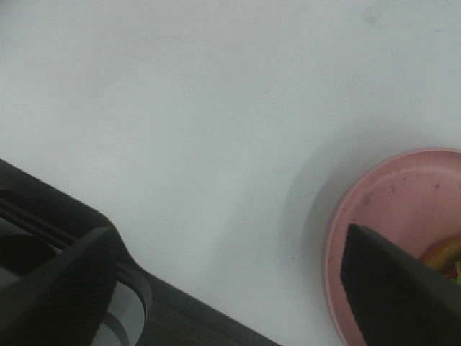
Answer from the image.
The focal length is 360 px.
Q: Up-down offset from the TCP line to the burger seen at (448,258), per the wrist camera?
A: I'd say 11.4 cm down.
Q: Is the pink plate seen at (374,217) leftwards compared to the claw? Write 1 for yes and 0 for no.
A: 0
Q: How far past the fingertips, in the pointing direction, is the burger seen at (448,258)?
A: Close to 14.8 cm.
Q: Looking down the gripper's axis, how far ahead of the tips is the pink plate seen at (374,217)?
A: I'd say 16.6 cm.
